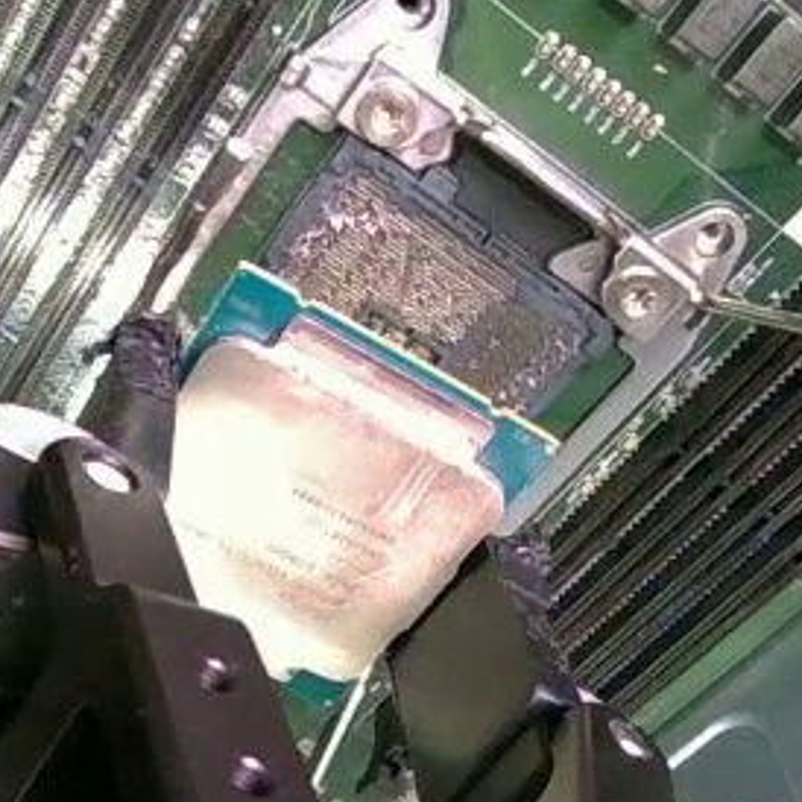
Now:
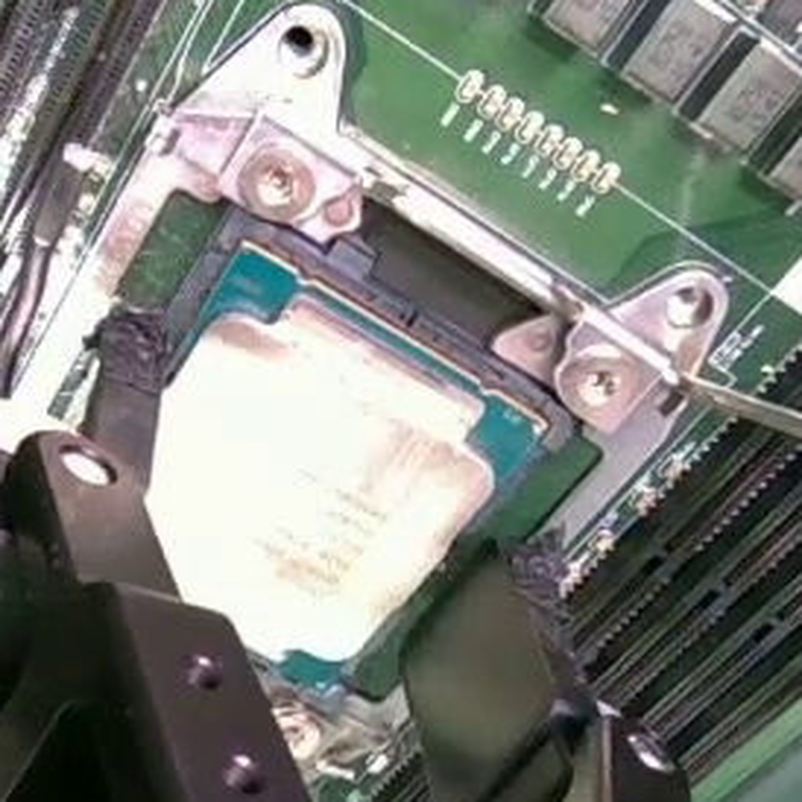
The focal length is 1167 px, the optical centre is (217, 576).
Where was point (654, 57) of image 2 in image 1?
[701, 25]
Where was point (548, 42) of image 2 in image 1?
[615, 10]
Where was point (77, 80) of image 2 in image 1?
[228, 22]
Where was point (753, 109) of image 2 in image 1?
[778, 73]
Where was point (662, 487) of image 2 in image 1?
[682, 396]
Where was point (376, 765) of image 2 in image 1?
hidden
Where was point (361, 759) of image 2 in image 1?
hidden
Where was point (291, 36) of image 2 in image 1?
out of view
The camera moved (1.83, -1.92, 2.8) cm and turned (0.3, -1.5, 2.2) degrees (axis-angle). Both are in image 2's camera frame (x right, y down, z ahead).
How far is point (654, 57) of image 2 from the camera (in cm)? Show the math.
Match in image 1: (701, 25)
Lens distortion: small
Without the rotation = (701, 25) rotated by (-0.3, 1.5, -2.2) degrees = (714, 8)
Parallax in x = 714 − 654 = 60 px
Pixels from centre = 714 − 217 = 497 px
Depth = (focal length × move right − pixels from centre × move ahead) / parallax = (1167 × 1.83 − 497 × 2.8) / 60 = (2135.61 − 1391.6) / 60 = 744.01 / 60 = 12.4 cm
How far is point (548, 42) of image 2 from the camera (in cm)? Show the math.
Match in image 1: (615, 10)
Lens distortion: small
Without the rotation = (615, 10) rotated by (-0.3, 1.5, -2.2) degrees = (626, -3)
Parallax in x = 626 − 548 = 78 px
Pixels from centre = 626 − 217 = 409 px
Depth = (focal length × move right − pixels from centre × move ahead) / parallax = (1167 × 1.83 − 409 × 2.8) / 78 = (2135.61 − 1145.2) / 78 = 990.41 / 78 = 12.7 cm
